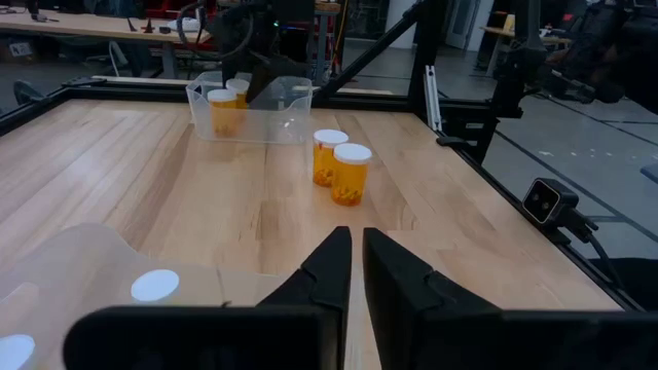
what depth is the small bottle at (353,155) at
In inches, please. 15.4
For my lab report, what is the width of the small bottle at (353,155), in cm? 3.9
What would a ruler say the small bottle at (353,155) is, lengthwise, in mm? 77
